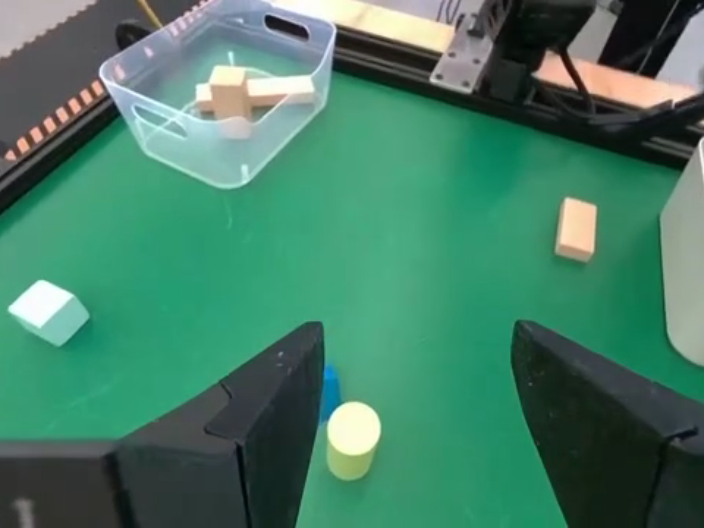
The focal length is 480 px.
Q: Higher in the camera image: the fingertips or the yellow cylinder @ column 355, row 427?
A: The fingertips.
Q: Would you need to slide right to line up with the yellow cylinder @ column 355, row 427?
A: No.
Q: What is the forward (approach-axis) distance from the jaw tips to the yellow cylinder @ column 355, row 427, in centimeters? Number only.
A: 11.5
